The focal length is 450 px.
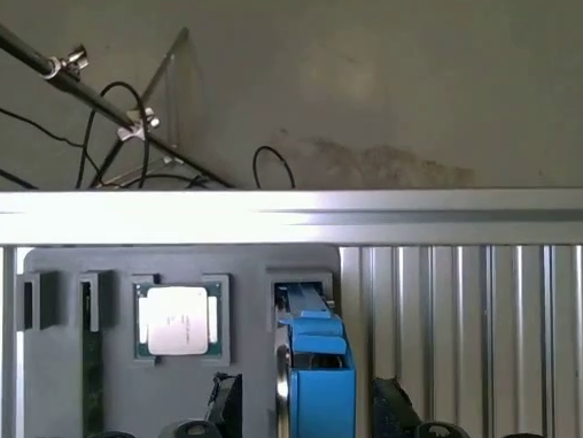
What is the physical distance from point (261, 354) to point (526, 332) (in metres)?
0.177

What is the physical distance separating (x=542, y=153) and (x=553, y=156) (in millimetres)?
30

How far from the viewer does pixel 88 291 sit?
0.268 meters

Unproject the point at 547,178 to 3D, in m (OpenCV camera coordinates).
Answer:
(0.644, -0.101, 1.158)

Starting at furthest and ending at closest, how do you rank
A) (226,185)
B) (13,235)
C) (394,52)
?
(394,52) → (226,185) → (13,235)

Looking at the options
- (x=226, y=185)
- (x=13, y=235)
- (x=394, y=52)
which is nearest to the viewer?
(x=13, y=235)

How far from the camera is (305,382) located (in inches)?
5.56

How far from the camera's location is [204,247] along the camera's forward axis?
11.58 inches

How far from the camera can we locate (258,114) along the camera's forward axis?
1129 mm

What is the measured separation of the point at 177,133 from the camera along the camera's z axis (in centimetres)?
111.6

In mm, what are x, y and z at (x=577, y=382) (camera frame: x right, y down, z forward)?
(191, 109, 307)

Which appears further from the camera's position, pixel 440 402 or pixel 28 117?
pixel 28 117

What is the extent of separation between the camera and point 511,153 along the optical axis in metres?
1.157

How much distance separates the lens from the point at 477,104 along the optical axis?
1160 millimetres

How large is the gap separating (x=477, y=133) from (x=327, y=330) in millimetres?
1143

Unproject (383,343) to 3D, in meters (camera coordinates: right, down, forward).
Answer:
(0.061, 0.082, 0.303)

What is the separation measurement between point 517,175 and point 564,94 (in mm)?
240

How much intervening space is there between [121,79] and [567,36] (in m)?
1.143

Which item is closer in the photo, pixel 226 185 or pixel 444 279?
pixel 444 279

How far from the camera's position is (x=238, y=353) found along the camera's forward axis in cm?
29.0

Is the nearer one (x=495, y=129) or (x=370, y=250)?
(x=370, y=250)

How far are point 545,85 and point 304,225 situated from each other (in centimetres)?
112.9

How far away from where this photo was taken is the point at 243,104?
112.8cm
